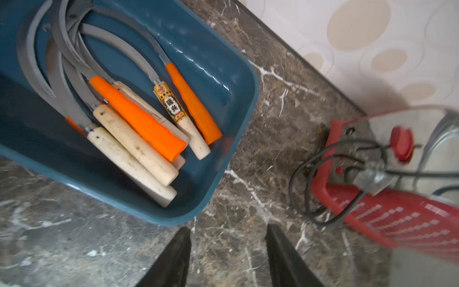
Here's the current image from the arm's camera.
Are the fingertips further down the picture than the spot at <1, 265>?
No
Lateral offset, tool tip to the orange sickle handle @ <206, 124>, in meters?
0.039 meters left
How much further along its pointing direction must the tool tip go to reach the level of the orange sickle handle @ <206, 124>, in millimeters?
184 millimeters
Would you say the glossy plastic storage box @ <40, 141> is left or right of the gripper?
Left
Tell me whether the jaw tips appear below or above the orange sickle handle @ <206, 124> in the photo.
Below
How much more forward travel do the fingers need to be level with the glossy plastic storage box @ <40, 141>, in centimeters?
10.4 centimeters
